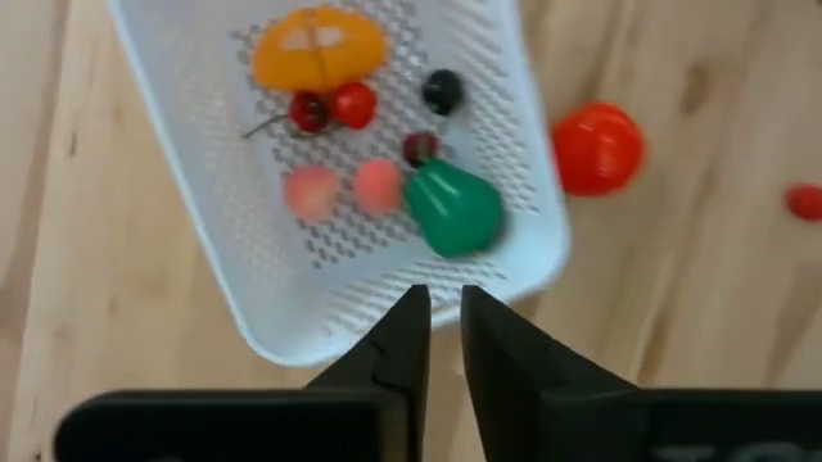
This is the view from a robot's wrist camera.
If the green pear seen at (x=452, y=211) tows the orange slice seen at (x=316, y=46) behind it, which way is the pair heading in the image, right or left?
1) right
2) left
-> 1)
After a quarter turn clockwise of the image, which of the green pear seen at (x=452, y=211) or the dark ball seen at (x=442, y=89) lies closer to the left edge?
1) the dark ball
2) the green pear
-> 2)
